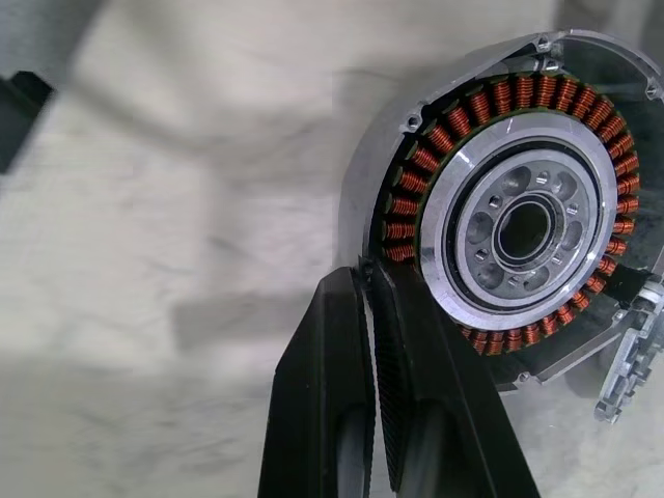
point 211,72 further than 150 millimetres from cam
no
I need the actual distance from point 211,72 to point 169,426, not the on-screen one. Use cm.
9.7
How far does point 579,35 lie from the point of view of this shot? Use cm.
9.9
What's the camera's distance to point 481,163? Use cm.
10.4
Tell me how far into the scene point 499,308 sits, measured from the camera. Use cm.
11.5
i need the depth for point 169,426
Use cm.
11.6
